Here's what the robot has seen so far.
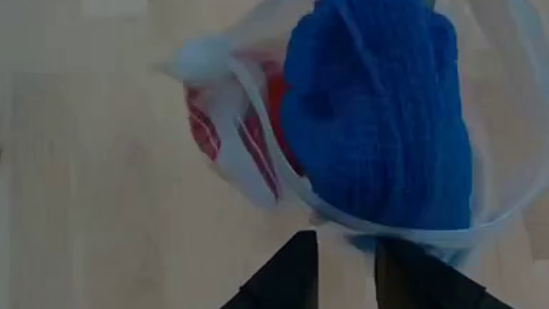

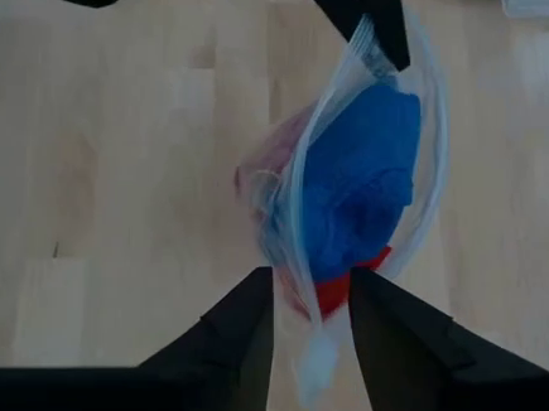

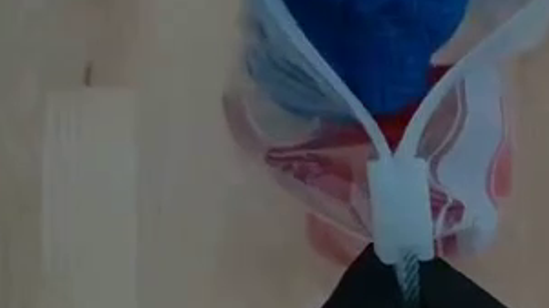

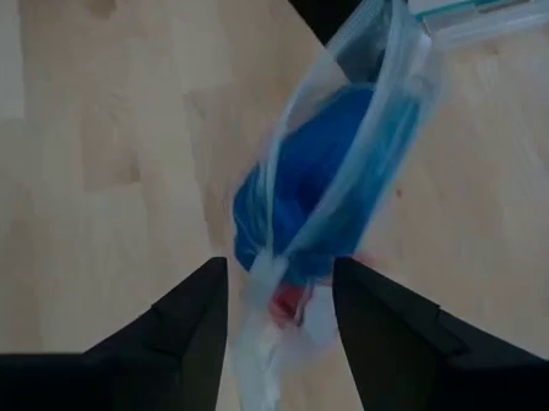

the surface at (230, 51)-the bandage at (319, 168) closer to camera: bandage at (319, 168)
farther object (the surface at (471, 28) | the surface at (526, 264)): surface at (471, 28)
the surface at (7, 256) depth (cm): 28
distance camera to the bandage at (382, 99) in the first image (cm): 10
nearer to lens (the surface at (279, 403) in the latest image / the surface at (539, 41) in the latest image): surface at (279, 403) in the latest image
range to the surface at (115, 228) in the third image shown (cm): 25
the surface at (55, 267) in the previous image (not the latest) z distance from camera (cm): 25
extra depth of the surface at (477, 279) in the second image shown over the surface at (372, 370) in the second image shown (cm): 21
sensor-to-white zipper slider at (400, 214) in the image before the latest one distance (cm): 9
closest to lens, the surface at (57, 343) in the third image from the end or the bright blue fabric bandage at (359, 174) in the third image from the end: bright blue fabric bandage at (359, 174) in the third image from the end
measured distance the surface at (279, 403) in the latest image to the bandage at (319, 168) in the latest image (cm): 20
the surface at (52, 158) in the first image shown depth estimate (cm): 28
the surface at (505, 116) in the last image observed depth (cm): 32
